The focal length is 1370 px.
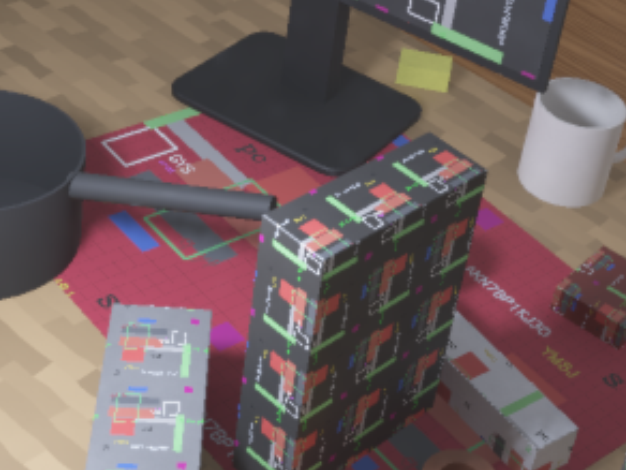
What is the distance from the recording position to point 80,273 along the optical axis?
1194 millimetres

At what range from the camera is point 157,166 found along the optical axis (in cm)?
132.0

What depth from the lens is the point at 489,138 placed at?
55.90 inches

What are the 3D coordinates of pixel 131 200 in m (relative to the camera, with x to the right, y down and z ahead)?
(-0.144, -0.028, 1.127)

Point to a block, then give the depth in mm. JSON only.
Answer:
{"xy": [423, 69], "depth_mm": 1465}

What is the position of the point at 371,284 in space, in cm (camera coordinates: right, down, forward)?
(4.0, 3.3, 92.8)

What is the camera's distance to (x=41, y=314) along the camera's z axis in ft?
3.779

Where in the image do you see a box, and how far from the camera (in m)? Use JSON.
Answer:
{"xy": [502, 406], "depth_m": 1.065}

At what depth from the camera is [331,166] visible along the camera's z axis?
1334 millimetres

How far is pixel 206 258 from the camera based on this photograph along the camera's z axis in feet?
4.020

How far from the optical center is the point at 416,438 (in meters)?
1.086

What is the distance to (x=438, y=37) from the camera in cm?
127.6
